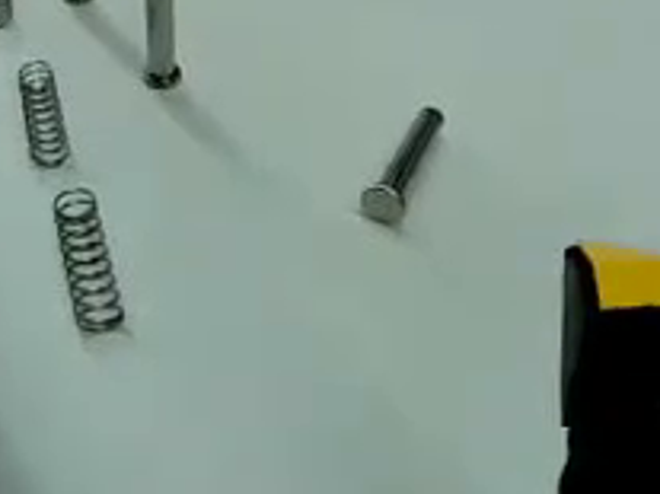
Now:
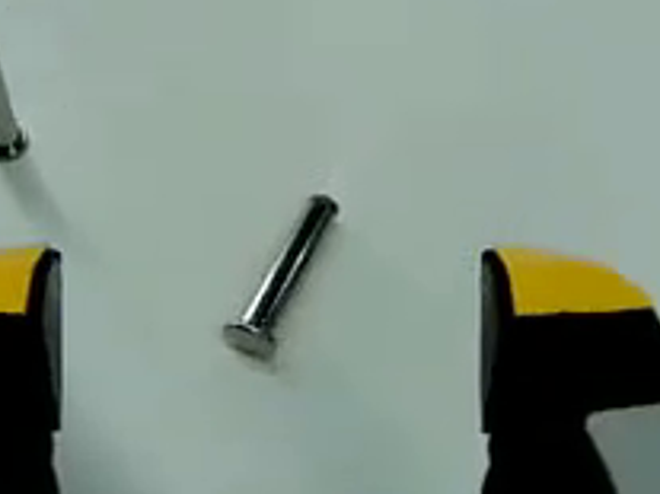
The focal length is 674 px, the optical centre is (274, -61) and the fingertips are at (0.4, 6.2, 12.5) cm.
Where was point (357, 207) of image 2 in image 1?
[457, 126]
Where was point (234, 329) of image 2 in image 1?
[374, 192]
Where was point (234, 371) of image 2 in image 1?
[365, 234]
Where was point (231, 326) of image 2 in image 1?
[371, 190]
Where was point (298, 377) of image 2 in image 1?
[419, 240]
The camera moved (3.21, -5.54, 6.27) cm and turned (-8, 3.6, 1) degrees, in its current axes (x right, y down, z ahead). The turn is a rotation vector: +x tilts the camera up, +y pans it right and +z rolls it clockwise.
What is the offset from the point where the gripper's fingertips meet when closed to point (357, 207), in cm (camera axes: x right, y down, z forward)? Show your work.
In image 1: (457, 126)
Lens distortion: large, but it has little effect on this depth
Without the rotation = (457, 126) rotated by (8, -3.6, -1) degrees = (410, 23)
Disparity in y = 23 - 207 = -184 px
Pixels from centre = 23 - (-61) = 84 px
Depth = (focal length × move down - pixels from centre × move ahead) / disparity = (674 × (-5.54) - 84 × 6.27) / (-184) = (-3733.96 - 526.68) / (-184) = -4260.64 / (-184) = 23.2 cm
Right of the camera ≈ 3.1 cm
Down from the camera ≈ 9.8 cm
Offset = (right, down, depth) - fingertips = (3.1, 9.8, 23.2) - (0.4, 6.2, 12.5) = (2.7, 3.6, 10.7) cm
Would the fingertips close on that exact spot? no
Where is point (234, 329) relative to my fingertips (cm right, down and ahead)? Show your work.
In image 1: (374, 192)
Lens distortion: too large to triangulate
Estimated depth ≈ 17.2 cm
Right of the camera ≈ -1.2 cm
Down from the camera ≈ 11.3 cm
Offset = (right, down, depth) - fingertips = (-1.2, 11.3, 17.2) - (0.4, 6.2, 12.5) = (-1.6, 5.1, 4.7) cm
Would the fingertips close on that exact spot? no
